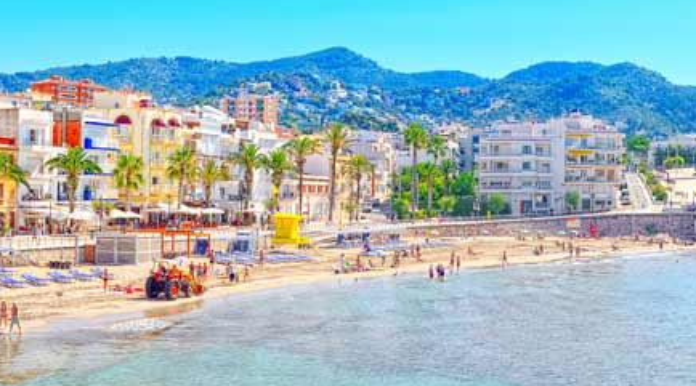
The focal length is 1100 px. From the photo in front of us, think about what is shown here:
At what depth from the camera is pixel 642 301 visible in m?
68.9

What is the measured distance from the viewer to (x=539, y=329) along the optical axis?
179 feet

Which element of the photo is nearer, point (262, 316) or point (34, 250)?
point (262, 316)

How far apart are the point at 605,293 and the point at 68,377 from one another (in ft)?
145

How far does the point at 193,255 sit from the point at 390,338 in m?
32.7

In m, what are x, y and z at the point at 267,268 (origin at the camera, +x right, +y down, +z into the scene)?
(-5.81, 5.36, 79.00)

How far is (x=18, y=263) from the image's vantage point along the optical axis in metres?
65.0

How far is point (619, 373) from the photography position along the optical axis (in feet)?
137

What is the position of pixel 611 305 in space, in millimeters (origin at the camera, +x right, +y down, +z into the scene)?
(15751, 6667, 66403)

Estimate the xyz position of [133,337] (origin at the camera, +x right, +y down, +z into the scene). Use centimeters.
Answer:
(-912, 612, 4704)

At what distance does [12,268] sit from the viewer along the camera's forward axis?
6399 centimetres

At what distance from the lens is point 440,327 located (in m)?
54.0

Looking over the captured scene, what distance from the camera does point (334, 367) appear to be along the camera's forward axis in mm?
41499

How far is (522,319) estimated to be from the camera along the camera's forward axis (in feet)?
191

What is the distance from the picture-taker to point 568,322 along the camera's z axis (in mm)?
57254

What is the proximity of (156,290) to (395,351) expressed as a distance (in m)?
18.6

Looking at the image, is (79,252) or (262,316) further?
(79,252)

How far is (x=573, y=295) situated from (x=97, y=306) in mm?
31304

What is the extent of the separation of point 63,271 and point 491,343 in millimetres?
27697

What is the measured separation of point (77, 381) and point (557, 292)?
4274 centimetres
